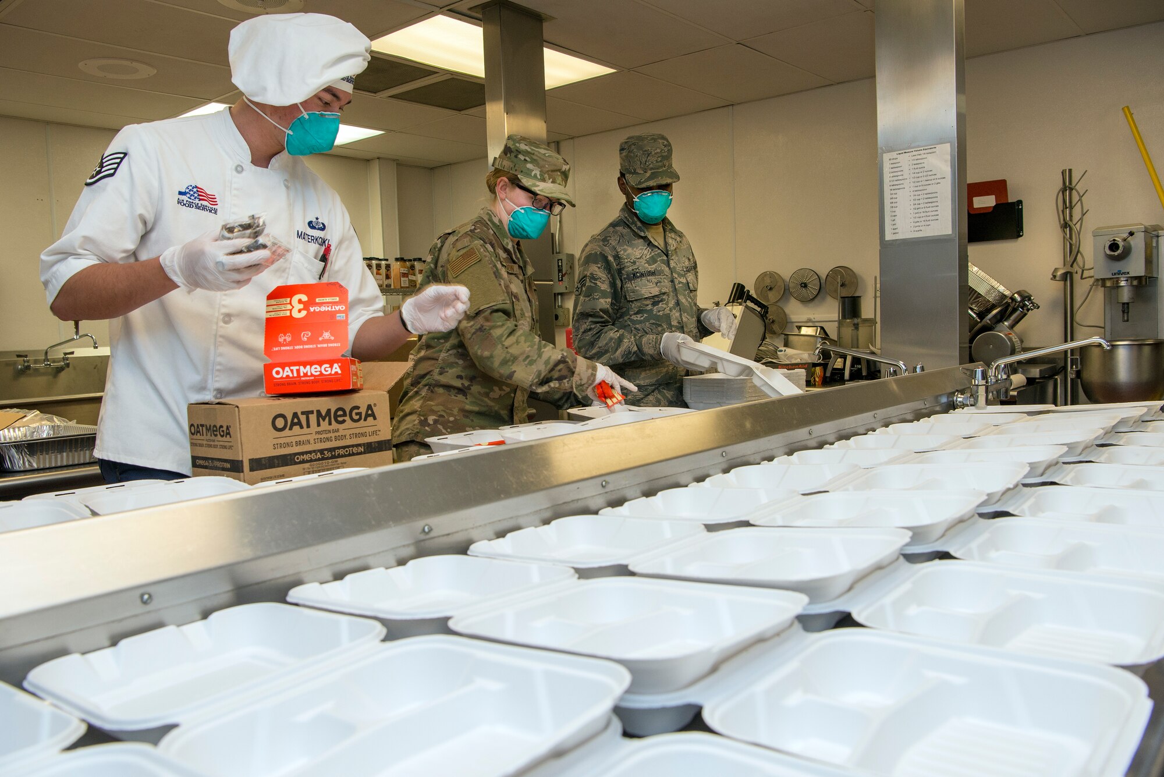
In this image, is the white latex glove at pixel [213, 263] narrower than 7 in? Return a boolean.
true

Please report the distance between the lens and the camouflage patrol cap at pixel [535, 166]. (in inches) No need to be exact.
137 in

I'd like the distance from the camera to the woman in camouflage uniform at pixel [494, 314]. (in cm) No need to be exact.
333 cm

